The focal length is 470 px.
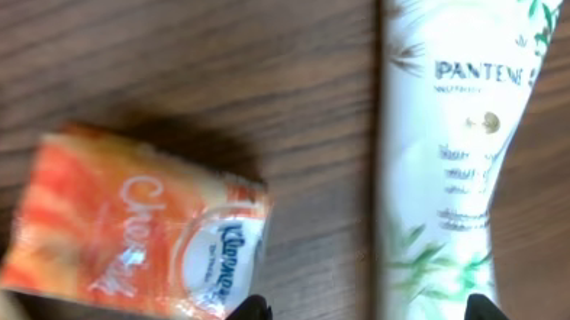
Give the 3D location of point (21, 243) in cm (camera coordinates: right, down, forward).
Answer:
(-7.9, 2.5, 15.6)

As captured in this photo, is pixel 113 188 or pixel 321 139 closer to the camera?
pixel 113 188

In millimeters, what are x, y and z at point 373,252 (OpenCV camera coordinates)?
(38, 40, 199)

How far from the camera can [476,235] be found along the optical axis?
0.561 ft

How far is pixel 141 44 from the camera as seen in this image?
0.552 feet

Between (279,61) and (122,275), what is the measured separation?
8.8 centimetres

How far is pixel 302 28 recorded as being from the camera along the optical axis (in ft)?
0.560

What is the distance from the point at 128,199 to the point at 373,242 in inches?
3.87

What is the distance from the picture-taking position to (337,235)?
19.6 centimetres

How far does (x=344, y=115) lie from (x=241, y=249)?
63 millimetres

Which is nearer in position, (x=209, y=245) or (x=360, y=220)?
(x=209, y=245)

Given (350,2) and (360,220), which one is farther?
(360,220)

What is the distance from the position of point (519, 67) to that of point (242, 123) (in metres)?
0.103

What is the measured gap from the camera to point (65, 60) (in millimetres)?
168

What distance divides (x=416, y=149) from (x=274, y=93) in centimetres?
5.7

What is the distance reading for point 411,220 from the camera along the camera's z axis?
0.175 metres

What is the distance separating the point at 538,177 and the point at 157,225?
0.522 feet

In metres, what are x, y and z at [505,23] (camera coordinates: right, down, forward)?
(0.076, -0.047, 0.153)

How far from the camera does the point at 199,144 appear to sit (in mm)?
180

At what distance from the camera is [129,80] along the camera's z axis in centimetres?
17.1

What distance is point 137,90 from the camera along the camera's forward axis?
17.2 centimetres
